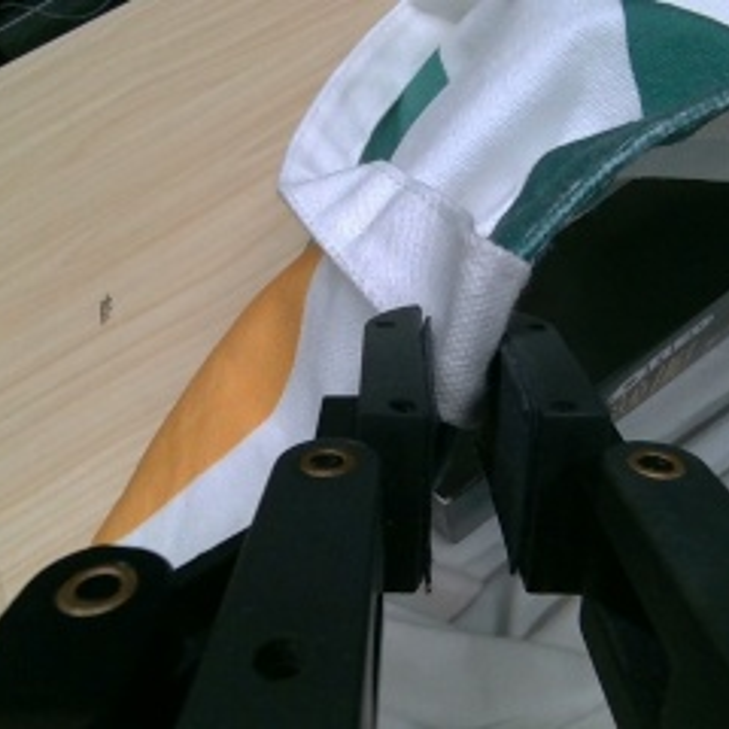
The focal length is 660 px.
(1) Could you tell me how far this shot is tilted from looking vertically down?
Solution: about 31 degrees
